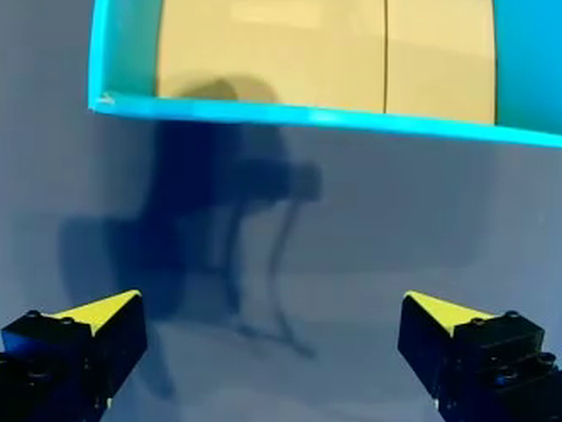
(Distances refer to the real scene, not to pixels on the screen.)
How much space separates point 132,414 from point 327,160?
385 mm

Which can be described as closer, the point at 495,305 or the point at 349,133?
the point at 349,133

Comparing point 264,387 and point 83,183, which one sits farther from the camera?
point 264,387

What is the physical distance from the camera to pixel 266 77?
29.7 centimetres

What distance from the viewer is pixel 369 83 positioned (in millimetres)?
313

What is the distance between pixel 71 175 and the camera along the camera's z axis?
0.29 metres

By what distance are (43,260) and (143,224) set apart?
12.4cm

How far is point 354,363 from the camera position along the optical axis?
393mm

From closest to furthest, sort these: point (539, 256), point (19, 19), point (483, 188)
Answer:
point (19, 19)
point (483, 188)
point (539, 256)

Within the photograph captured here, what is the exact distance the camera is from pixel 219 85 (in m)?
0.29

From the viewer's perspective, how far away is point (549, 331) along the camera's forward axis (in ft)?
1.51

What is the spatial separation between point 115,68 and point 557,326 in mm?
707

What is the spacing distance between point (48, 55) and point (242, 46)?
7.44 inches

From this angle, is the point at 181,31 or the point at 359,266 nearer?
the point at 181,31

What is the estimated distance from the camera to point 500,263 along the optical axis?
1.301 feet

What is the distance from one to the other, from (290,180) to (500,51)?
0.915ft

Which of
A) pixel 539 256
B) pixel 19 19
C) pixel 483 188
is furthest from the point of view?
pixel 539 256

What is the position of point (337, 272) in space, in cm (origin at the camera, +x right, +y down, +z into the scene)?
(5.7, 6.3, 35.8)

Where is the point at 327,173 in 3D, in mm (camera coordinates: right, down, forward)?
(43, -34, 331)

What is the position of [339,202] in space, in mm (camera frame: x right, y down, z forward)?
(56, -8, 340)

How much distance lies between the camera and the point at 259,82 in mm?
298

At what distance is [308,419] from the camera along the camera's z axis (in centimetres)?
40.7

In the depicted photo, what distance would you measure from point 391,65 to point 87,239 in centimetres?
34.0
